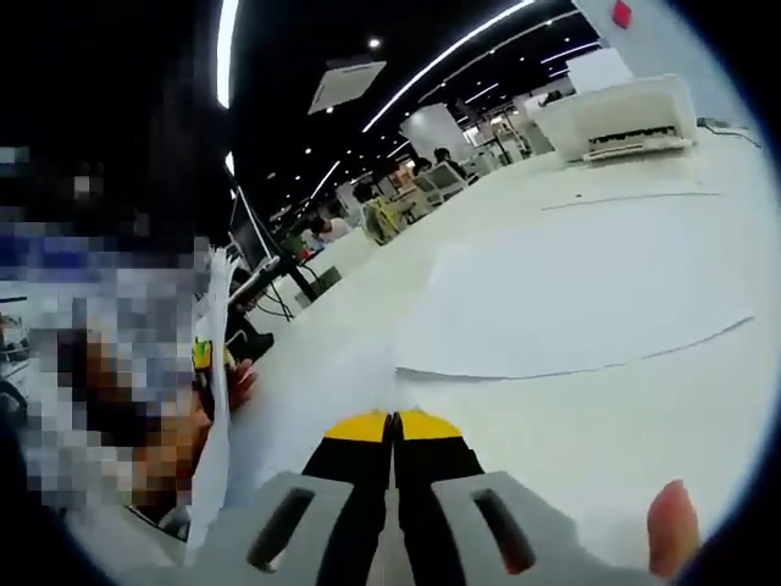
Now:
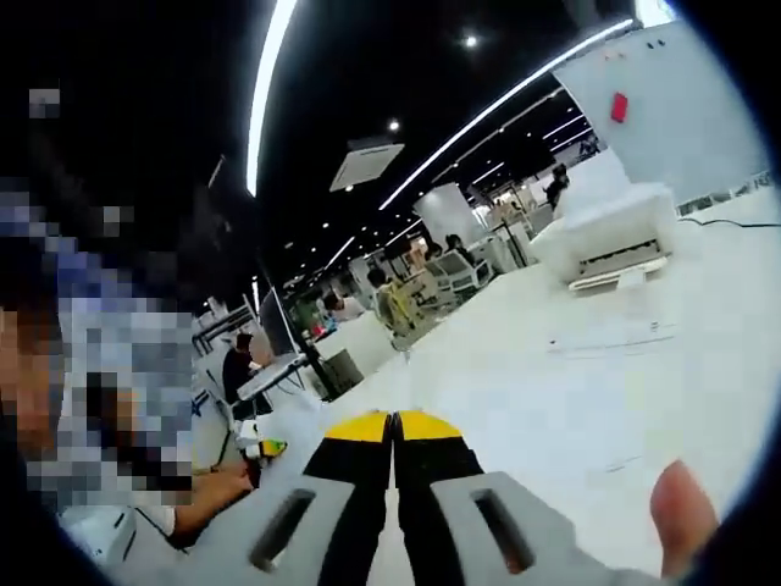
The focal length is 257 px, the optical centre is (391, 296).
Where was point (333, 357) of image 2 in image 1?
[321, 275]
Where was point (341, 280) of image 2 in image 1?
[329, 208]
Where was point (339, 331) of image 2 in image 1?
[326, 250]
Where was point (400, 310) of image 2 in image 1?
[390, 224]
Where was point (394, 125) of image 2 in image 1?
[375, 42]
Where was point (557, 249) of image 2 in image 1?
[564, 124]
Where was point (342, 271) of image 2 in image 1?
[329, 199]
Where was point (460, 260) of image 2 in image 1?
[451, 172]
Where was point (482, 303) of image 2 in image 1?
[479, 187]
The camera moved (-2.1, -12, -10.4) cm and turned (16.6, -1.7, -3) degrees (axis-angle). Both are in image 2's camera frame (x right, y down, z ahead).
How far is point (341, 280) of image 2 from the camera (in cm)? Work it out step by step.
Same point in image 1: (329, 208)
Lens distortion: small
With the camera's turn undone = (329, 208) rotated by (-16.6, 1.7, 3) degrees = (343, 283)
Parallax in y = 283 - 280 = 3 px, too small to triangulate
Depth by eye ~ 472.0 cm
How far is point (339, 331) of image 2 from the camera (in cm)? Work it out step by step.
Same point in image 1: (326, 250)
Lens distortion: small
With the camera's turn undone = (326, 250) rotated by (-16.6, 1.7, 3) degrees = (335, 322)
Parallax in y = 322 - 331 = -9 px, too small to triangulate
Depth by eye ~ 220.8 cm
